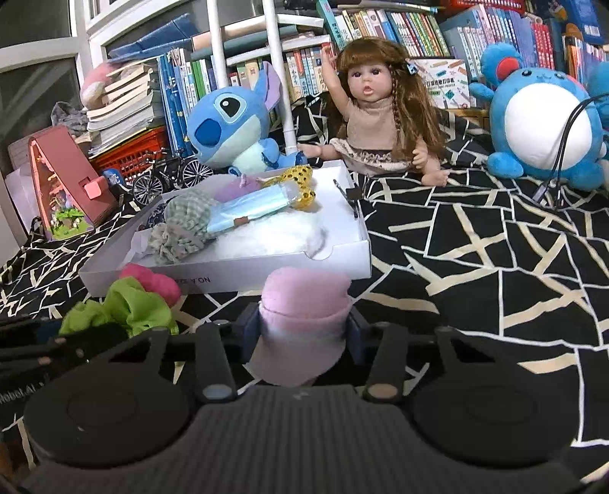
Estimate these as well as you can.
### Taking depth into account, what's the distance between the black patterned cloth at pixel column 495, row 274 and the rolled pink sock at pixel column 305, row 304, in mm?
The real-world distance between the black patterned cloth at pixel column 495, row 274 and the rolled pink sock at pixel column 305, row 304 is approximately 169 mm.

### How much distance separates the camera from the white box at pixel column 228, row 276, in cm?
The depth of the white box at pixel column 228, row 276 is 22.1 cm.

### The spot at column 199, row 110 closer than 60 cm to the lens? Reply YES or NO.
YES.

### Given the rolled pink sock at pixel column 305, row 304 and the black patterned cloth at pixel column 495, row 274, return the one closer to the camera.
In the depth comparison of the rolled pink sock at pixel column 305, row 304 and the black patterned cloth at pixel column 495, row 274, the closer one is the rolled pink sock.

